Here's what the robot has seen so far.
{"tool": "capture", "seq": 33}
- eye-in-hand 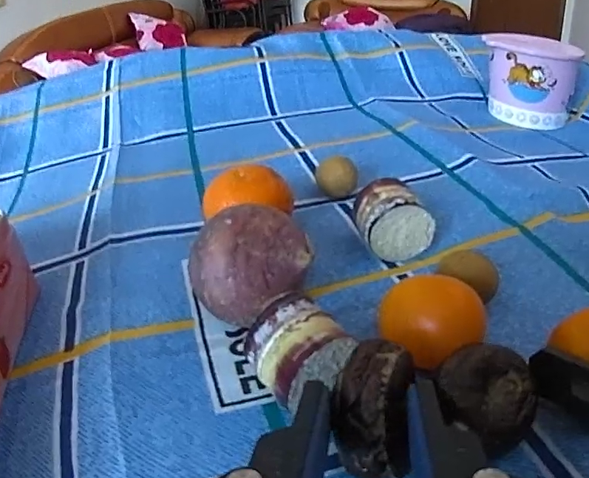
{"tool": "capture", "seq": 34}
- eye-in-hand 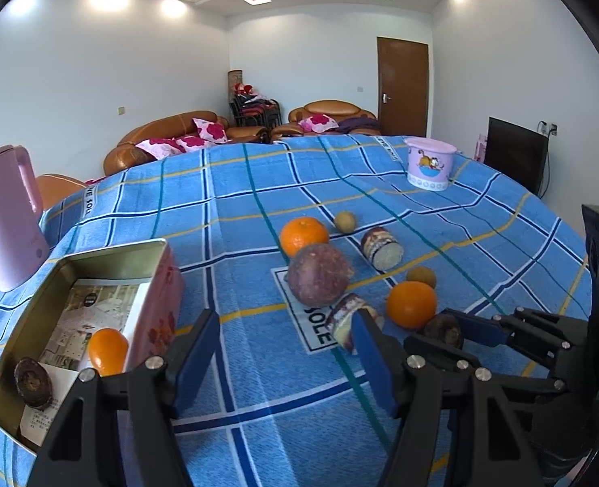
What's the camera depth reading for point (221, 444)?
0.099 meters
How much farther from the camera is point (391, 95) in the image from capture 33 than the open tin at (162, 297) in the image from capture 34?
0.274 meters
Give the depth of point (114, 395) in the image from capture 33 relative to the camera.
0.152 meters
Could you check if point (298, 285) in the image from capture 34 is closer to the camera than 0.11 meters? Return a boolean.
False
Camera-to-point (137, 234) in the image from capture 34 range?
0.291 meters
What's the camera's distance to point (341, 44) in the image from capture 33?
0.457 meters
